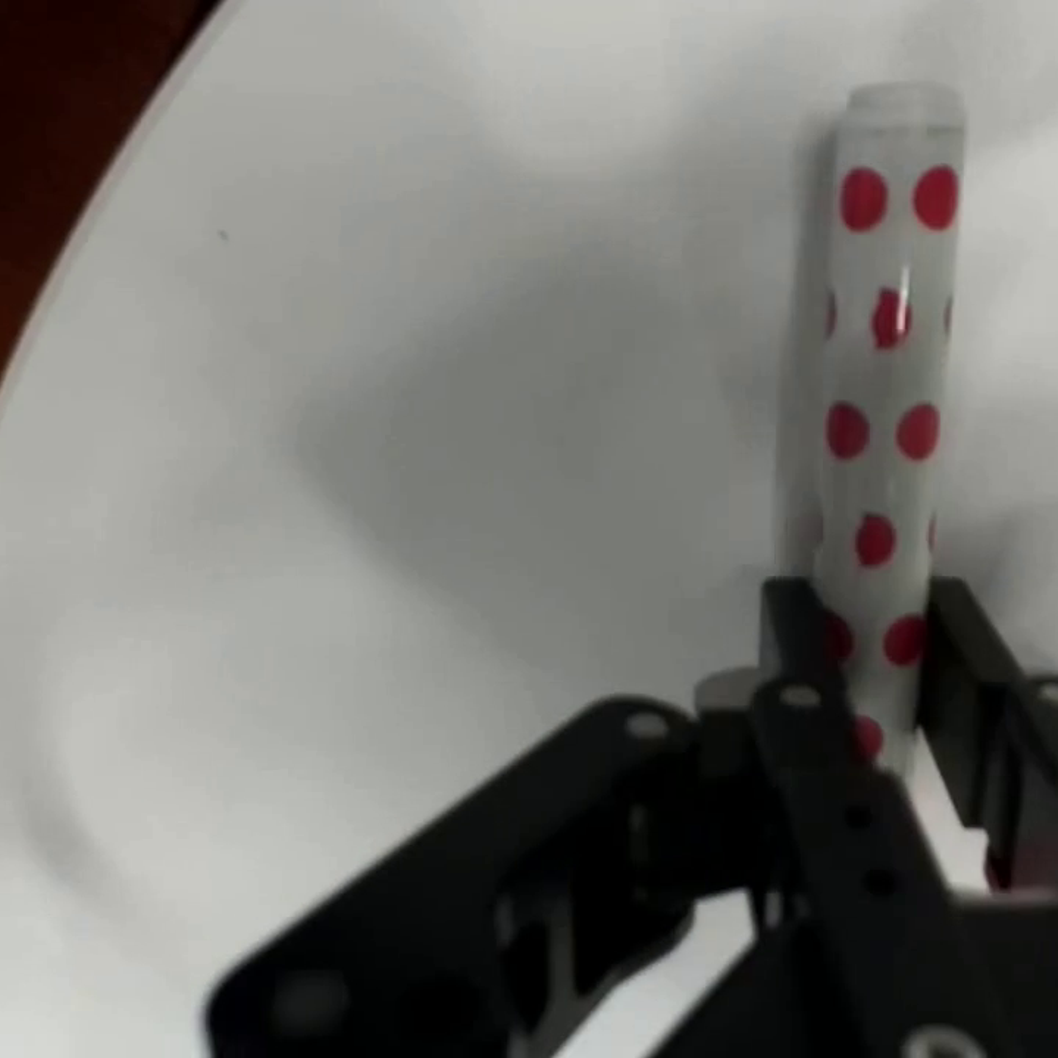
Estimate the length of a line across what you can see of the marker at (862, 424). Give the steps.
True span ≈ 1.7 cm
Edges: (820, 422), (941, 430)
Span in pixels = √((941 − 820)² + (430 − 422)²) = 121 px
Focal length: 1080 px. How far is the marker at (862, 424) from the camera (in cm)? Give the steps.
Depth = focal length × true span ÷ span in pixels = 1080 × 1.7 ÷ 121 = 15.2 cm
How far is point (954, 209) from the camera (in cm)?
14.9
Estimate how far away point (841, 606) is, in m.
0.160
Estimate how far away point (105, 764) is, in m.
0.190
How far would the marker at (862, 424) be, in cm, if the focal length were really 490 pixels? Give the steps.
Depth = focal length × true span ÷ span in pixels = 490 × 1.7 ÷ 121 = 6.9 cm
